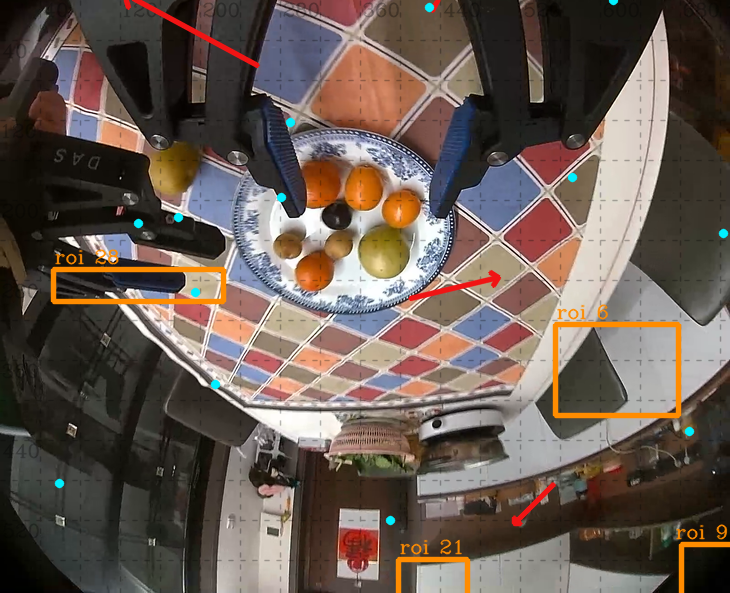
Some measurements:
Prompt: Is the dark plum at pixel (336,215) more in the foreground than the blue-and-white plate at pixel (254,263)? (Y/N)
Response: Y

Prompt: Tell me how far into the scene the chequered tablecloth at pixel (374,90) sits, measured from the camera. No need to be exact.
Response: 0.18 meters

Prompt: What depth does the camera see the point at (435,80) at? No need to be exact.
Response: 0.17 meters

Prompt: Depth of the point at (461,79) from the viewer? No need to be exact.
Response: 0.17 meters

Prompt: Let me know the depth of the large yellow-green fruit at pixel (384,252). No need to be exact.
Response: 0.24 meters

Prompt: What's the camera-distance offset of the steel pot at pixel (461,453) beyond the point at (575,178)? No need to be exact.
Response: 0.36 meters

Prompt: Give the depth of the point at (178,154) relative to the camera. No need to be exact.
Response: 0.18 meters

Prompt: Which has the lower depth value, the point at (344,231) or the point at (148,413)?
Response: The point at (344,231)

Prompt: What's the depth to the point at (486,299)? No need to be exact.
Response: 0.35 meters

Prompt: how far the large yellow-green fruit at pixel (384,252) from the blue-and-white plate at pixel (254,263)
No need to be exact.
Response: 0.15 meters

